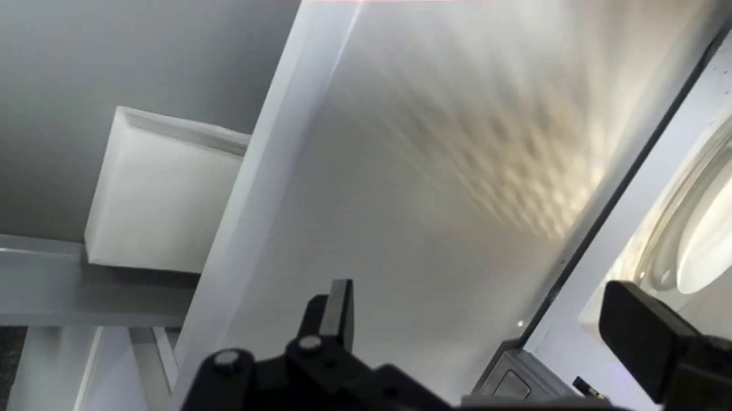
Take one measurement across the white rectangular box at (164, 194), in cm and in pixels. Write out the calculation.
True size ≈ 12.3 cm
Endpoints: (145, 268), (184, 119)
Size in the image = sqrt((184 - 145)^2 + (268 - 119)^2) = 154 px
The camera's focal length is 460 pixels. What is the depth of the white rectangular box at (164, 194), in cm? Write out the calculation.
Distance from the camera = focal length * true size / size in the image = 460 * 12.3 / 154 = 36.7 cm
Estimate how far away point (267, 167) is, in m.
0.240
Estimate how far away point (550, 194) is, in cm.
35.9
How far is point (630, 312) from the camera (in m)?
0.144
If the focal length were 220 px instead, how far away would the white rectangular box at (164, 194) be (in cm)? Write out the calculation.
Distance from the camera = focal length * true size / size in the image = 220 * 12.3 / 154 = 17.6 cm
